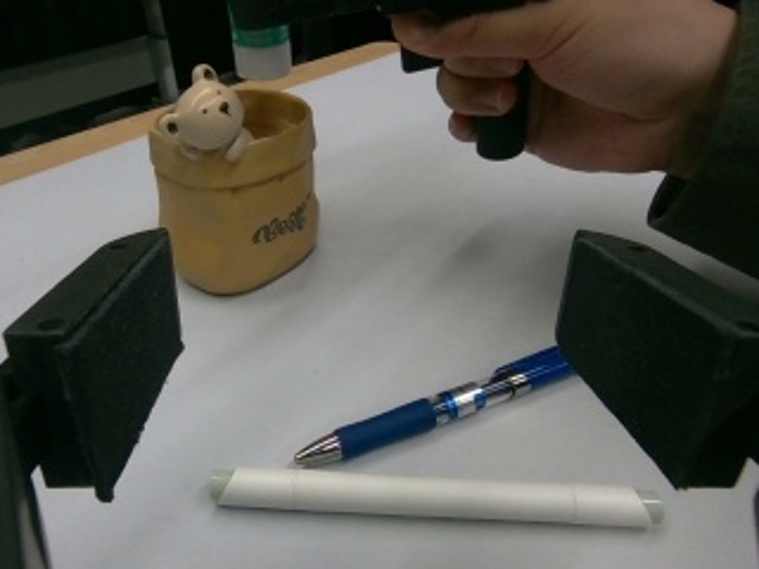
Prompt: In pixel coordinates, is x of the white pen near (x=435, y=499) minus x of the tan pouch-shaped cup near (x=238, y=214) positive or negative?
Response: positive

Prompt: Taking x as the pixel column, increasing rightward, which object would argmin over x return: the tan pouch-shaped cup near (x=238, y=214) or the white pen near (x=435, y=499)?
Response: the tan pouch-shaped cup

Prompt: If the gripper ignored the item closer to the image's top edge, which of the white pen near (x=435, y=499) or the tan pouch-shaped cup near (x=238, y=214) would it pick?
Response: the white pen

